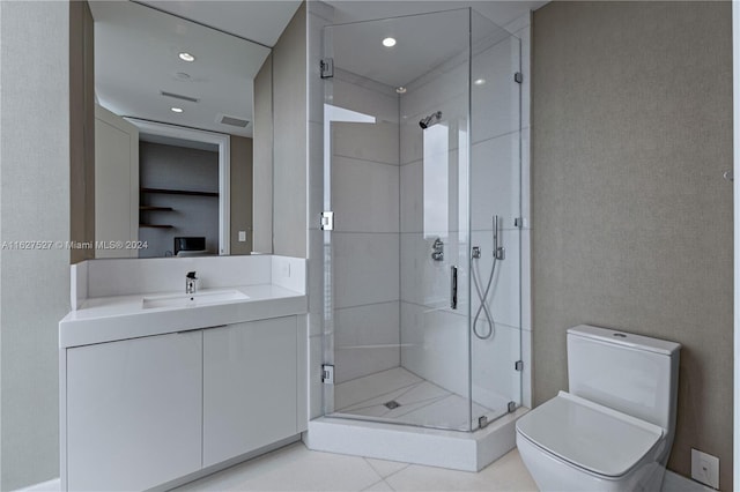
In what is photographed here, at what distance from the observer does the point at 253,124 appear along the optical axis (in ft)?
7.50

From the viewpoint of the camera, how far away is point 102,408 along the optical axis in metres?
1.40

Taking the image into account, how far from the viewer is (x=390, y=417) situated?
6.45ft

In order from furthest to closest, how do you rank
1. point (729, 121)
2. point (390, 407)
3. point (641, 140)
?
1. point (390, 407)
2. point (641, 140)
3. point (729, 121)

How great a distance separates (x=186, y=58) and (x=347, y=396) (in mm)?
2258

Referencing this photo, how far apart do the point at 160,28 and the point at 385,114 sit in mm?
1384

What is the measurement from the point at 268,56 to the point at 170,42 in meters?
0.58

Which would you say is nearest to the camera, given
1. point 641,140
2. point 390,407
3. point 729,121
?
point 729,121

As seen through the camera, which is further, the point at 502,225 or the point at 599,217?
the point at 502,225

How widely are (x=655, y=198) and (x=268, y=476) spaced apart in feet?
7.40

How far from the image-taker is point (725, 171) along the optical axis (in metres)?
1.39

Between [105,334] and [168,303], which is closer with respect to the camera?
[105,334]

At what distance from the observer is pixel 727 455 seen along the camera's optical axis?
1.39 m

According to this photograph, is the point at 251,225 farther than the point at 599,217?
Yes

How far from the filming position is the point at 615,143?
173cm

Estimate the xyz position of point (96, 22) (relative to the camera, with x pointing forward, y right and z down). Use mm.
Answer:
(1854, -1453, -1189)

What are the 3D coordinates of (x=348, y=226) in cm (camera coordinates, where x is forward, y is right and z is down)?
(216, -13, -12)

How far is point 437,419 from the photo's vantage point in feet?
6.27

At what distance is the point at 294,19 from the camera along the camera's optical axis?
6.81ft

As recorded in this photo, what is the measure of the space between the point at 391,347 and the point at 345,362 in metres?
0.33

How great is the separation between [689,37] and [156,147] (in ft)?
8.75

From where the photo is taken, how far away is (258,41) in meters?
2.27

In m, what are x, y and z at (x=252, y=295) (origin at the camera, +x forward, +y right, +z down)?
(1.94, -0.65, 0.27)
